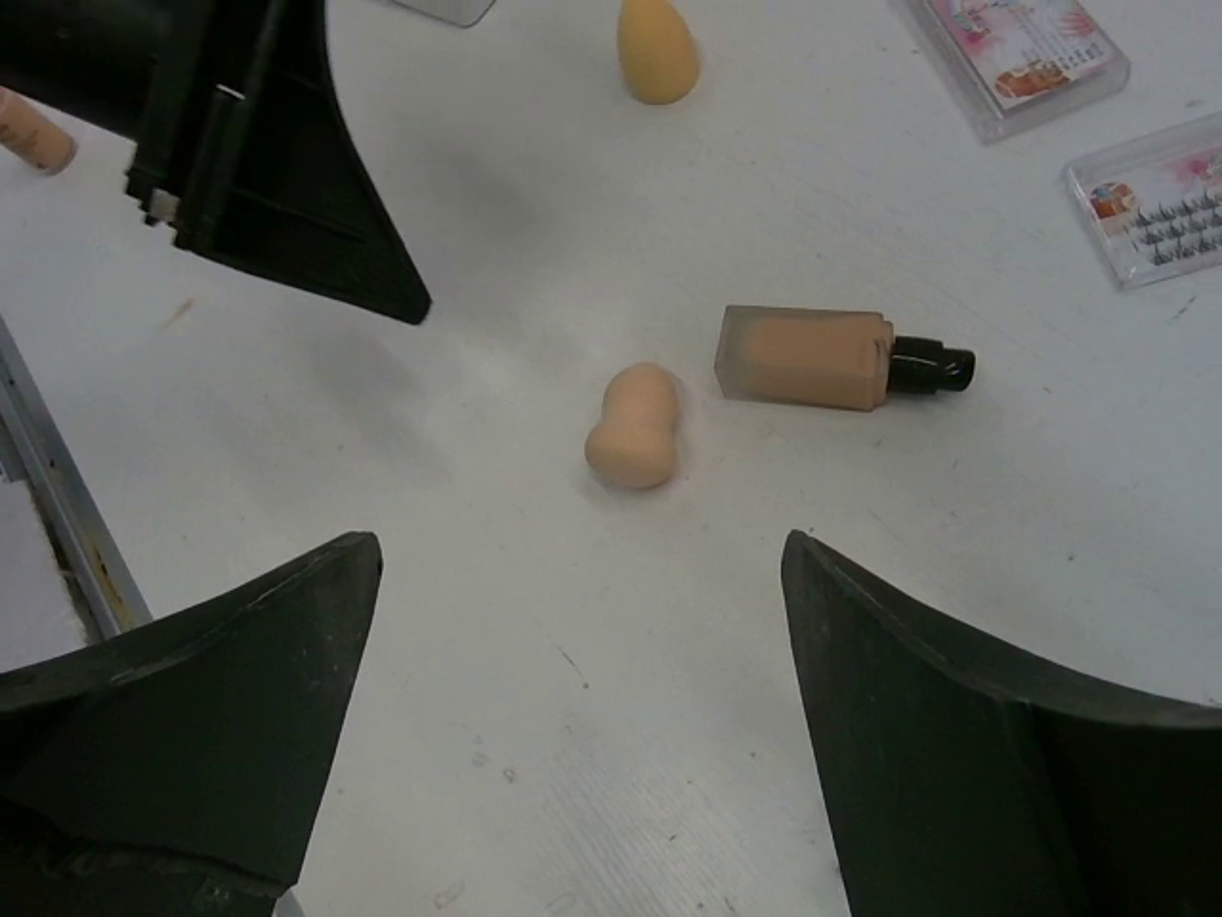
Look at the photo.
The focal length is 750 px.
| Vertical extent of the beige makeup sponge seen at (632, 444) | 3.5 centimeters. |
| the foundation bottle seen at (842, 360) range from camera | 29.6 centimeters. |
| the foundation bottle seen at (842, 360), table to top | 3.1 centimeters. |
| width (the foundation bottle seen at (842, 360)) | 3.9 centimeters. |
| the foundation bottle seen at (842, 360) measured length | 9.9 centimeters. |
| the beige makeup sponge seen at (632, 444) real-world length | 5.4 centimeters. |
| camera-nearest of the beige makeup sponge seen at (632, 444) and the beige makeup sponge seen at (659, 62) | The beige makeup sponge seen at (632, 444). |
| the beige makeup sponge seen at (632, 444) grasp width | 3.3 centimeters. |
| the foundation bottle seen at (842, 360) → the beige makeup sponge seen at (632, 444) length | 9.0 centimeters. |
